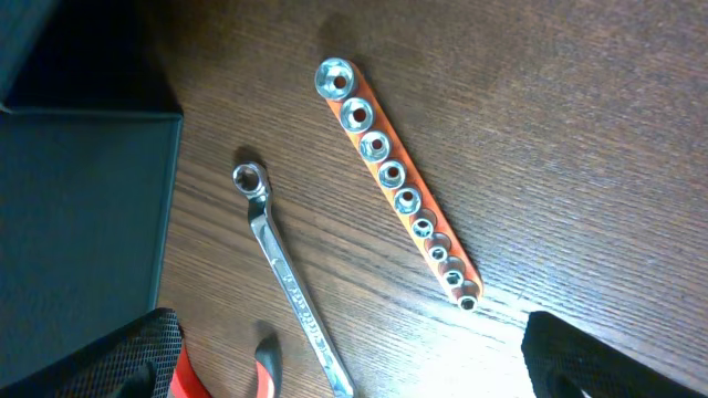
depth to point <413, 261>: 6.8 in
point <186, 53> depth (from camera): 6.7 in
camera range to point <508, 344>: 6.8 in
